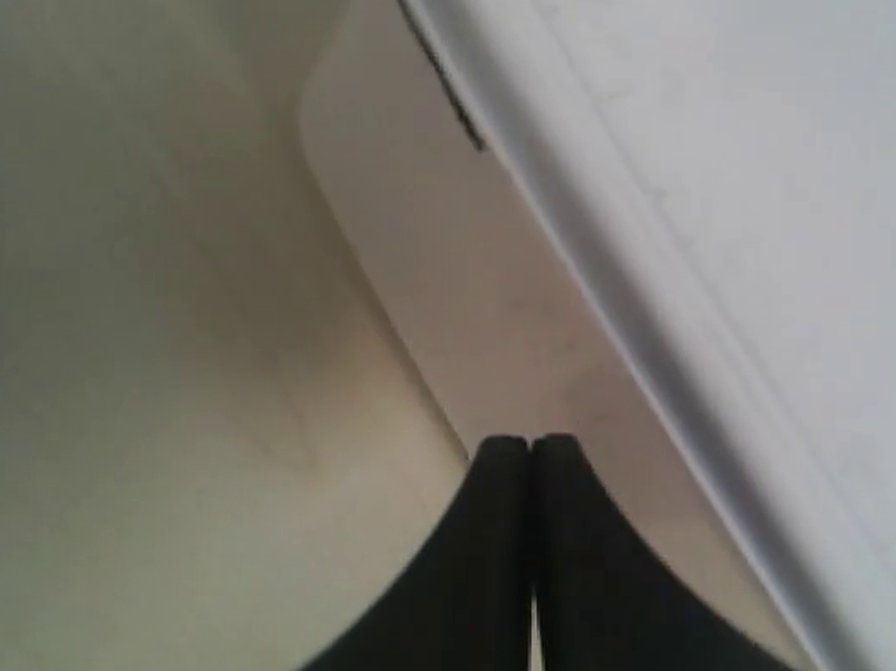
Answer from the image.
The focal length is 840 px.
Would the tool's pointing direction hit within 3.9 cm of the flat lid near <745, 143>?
no

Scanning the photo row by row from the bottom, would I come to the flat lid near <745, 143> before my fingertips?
no

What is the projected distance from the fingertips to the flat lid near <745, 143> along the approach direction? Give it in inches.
approx. 0.9 in

